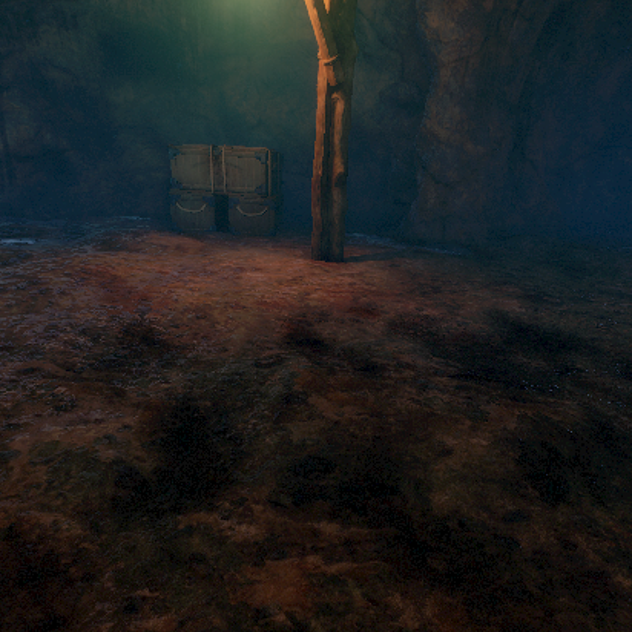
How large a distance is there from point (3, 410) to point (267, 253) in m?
5.72

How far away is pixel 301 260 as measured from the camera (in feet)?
25.9

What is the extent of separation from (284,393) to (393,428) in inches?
31.3

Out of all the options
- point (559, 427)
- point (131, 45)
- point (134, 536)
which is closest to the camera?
point (134, 536)

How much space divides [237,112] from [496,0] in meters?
7.24

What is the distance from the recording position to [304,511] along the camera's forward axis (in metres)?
2.15

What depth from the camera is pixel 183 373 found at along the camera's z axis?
363 cm

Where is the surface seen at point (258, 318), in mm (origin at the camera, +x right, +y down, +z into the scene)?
(-572, 46, 5029)

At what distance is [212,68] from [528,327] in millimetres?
11752

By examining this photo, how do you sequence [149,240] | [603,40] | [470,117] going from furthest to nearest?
[603,40] → [470,117] → [149,240]

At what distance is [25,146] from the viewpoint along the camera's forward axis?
41.1 ft

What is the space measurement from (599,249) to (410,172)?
4.90 meters

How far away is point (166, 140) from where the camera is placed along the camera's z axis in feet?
47.1

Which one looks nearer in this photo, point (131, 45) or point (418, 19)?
point (418, 19)

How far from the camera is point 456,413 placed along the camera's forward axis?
2979 millimetres

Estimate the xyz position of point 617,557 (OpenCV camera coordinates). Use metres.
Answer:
(1.26, 1.01, 1.89)

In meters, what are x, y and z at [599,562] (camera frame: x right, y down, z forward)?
(1.16, 1.01, 1.86)

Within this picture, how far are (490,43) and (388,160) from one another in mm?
3779

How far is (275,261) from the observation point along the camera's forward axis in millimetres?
7779

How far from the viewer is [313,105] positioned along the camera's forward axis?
1350 centimetres

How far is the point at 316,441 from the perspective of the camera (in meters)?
2.70

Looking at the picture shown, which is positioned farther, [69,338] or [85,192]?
[85,192]

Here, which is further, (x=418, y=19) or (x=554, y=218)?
(x=554, y=218)
